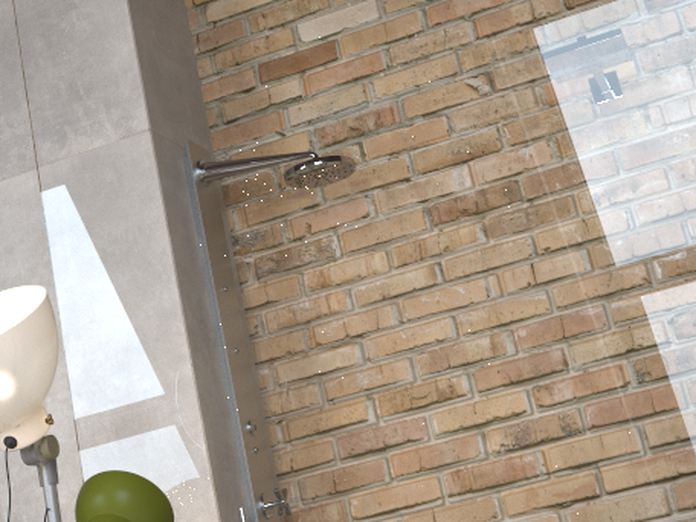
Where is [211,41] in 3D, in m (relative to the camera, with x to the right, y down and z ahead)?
(-0.28, -0.45, 2.76)

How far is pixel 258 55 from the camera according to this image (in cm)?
272

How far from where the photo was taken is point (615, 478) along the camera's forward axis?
7.71ft

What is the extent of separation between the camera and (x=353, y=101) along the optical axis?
2632 mm

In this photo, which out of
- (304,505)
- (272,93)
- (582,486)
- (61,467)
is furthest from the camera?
(61,467)

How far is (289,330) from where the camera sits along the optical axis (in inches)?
102

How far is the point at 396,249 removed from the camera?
2549 millimetres

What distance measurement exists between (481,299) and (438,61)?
0.47 m

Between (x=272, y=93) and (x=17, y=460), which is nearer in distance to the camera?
(x=272, y=93)

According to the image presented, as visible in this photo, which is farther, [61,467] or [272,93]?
[61,467]

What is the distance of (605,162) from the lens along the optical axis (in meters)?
2.45

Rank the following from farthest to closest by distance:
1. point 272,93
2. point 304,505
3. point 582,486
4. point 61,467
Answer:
point 61,467, point 272,93, point 304,505, point 582,486

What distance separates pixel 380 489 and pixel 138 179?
803 millimetres

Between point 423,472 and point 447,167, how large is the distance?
563mm

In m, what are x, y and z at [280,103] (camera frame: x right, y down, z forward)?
(-0.14, -0.31, 2.68)

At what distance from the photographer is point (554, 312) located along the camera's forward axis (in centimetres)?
243

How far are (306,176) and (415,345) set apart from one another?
0.40 m

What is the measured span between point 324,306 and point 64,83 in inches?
30.5

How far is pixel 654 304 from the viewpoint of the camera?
7.80 feet

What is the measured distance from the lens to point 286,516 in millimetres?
2527

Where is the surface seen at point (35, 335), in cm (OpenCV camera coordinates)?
(-49, 12, 214)

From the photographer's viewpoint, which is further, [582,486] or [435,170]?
[435,170]

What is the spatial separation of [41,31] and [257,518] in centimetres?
114
